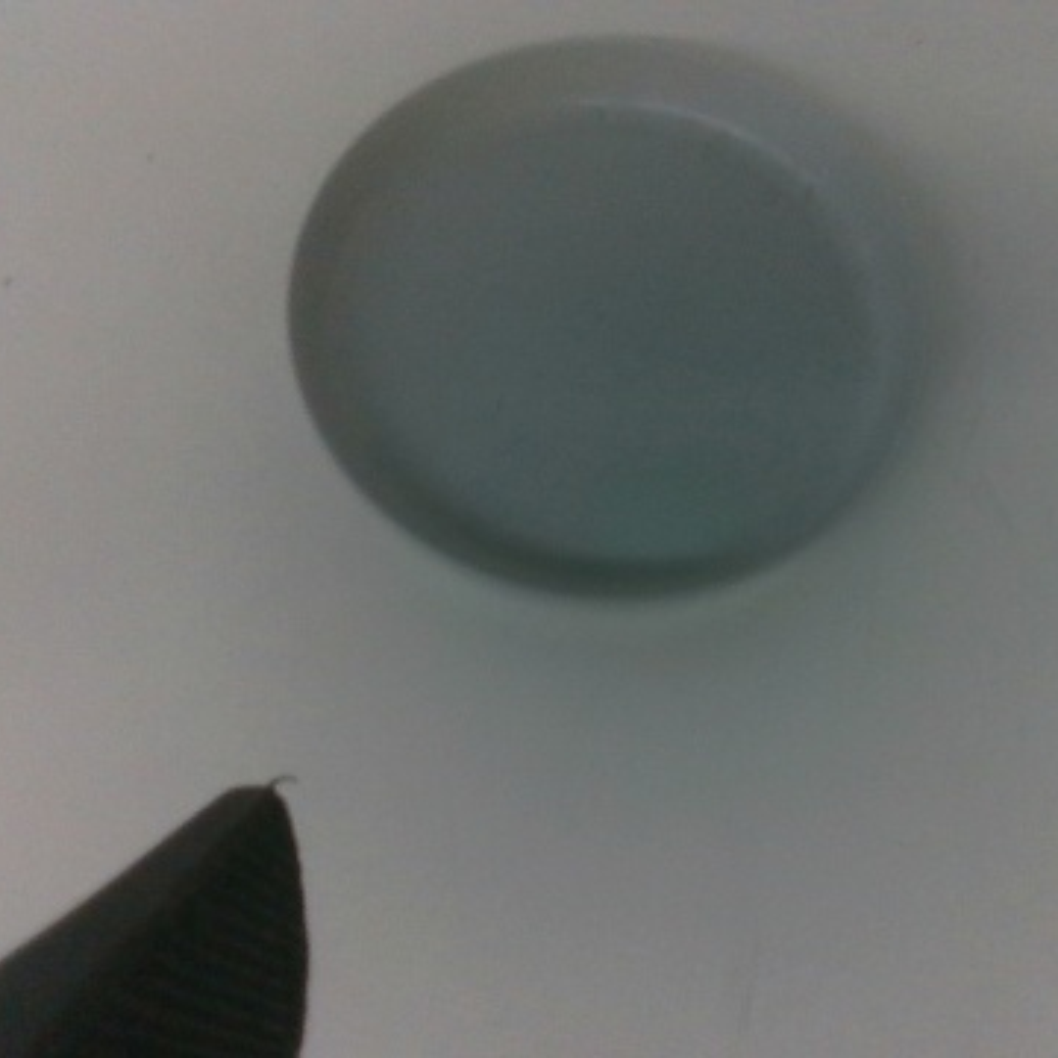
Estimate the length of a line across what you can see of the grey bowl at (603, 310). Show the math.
True span ≈ 18.8 cm
Opposite edges: (289, 317), (930, 317)
Span in the image = 930 - 289 = 641 px
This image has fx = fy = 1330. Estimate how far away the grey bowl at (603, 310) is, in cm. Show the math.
Depth = focal length · true span / span in the image = 1330 · 18.8 / 641 = 39.0 cm
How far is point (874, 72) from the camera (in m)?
0.441
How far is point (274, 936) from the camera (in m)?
0.109
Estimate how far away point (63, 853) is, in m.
0.329
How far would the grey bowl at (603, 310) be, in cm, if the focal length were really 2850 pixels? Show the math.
Depth = focal length · true span / span in the image = 2850 · 18.8 / 641 = 83.6 cm
